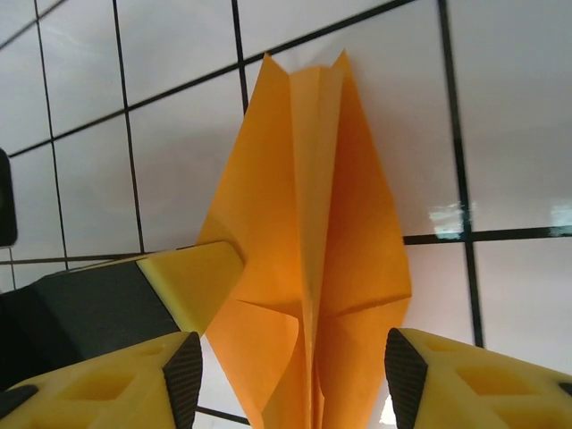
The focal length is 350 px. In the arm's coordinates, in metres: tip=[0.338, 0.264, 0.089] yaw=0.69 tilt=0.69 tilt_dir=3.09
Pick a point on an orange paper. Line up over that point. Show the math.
Orange paper: at (302, 206)
Going straight down, the gripper lands at: (377, 292)
Gap right in the image ≈ -0.024 m
Gap up in the image ≈ 0.039 m
Image right, in the arm's axes = (cos(yaw), sin(yaw)) = (cos(0.69), sin(0.69)) = (0.771, 0.637)
Image up, in the arm's axes = (-sin(yaw), cos(yaw)) = (-0.637, 0.771)
Move = gap right × image right + gap up × image up = -0.024 × (0.771, 0.637) + 0.039 × (-0.637, 0.771) = (-0.043, 0.015) m
Target = tip + move = (0.338, 0.264) + (-0.043, 0.015) = (0.295, 0.279) m
Length of the move = √((-0.043)² + 0.015²) = 0.046 m
Already lined up (within 0.02 m)? 0.046 ≥ 0.02, so no
